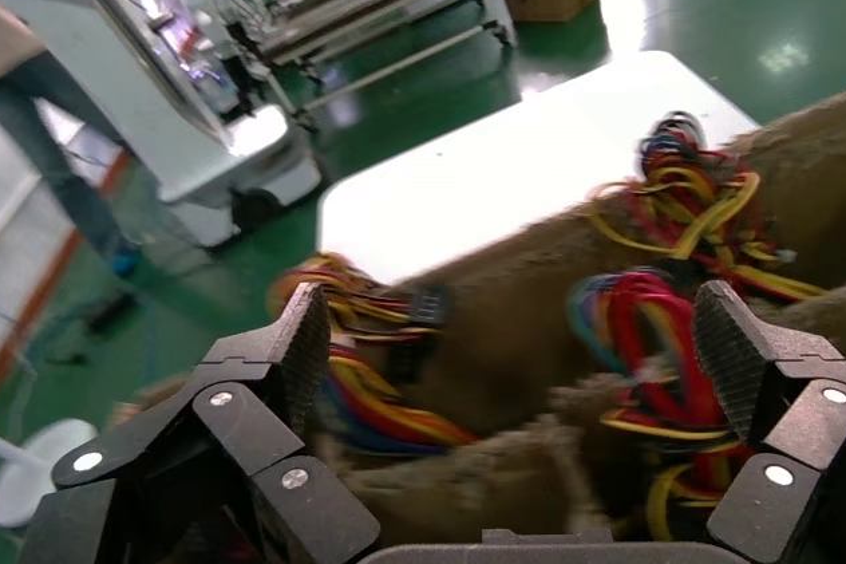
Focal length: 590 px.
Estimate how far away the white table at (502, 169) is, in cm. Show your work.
Actual span: about 59.0 cm
Endpoints: (319, 248), (705, 82)
Span in the image = sqrt((705 - 319)^2 + (248 - 82)^2) = 420 px
Depth = focal length * actual span / span in the image = 590 * 59.0 / 420 = 82.9 cm
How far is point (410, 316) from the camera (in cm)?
26.7
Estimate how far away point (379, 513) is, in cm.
23.8
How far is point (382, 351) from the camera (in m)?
0.261
